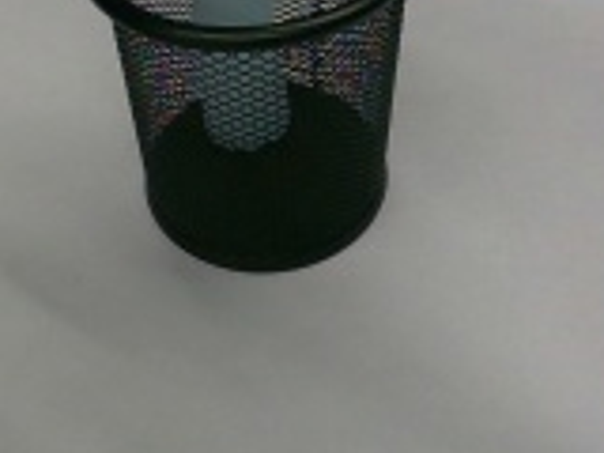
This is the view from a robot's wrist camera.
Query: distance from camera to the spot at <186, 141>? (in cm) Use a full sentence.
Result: In this image, the depth of the spot at <186, 141> is roughly 22.3 cm.
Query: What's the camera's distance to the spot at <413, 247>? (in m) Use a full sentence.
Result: In this image, the depth of the spot at <413, 247> is roughly 0.269 m.
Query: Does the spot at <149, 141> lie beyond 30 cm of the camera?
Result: no
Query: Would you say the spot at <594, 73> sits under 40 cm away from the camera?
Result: yes
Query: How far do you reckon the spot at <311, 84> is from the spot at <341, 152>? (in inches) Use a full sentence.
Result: Measured point to point, the spot at <311, 84> and the spot at <341, 152> are 1.4 in apart.
